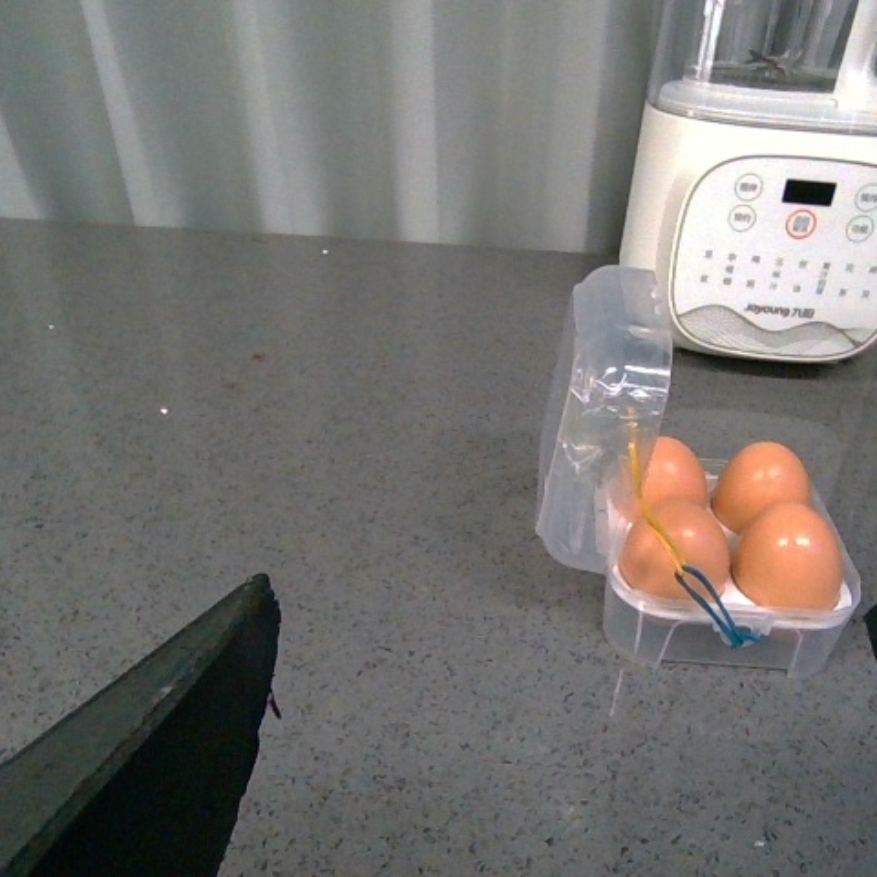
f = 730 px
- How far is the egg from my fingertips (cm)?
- 19.8 cm
